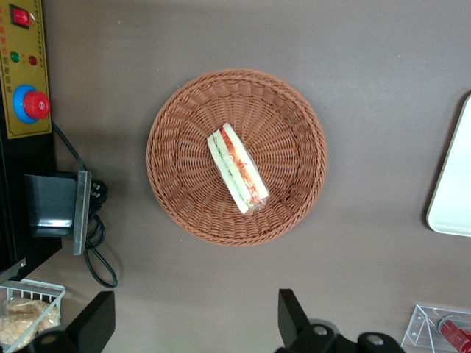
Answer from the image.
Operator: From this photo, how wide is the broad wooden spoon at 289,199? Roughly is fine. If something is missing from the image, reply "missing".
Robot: missing
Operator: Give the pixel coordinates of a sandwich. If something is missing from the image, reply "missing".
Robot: 237,169
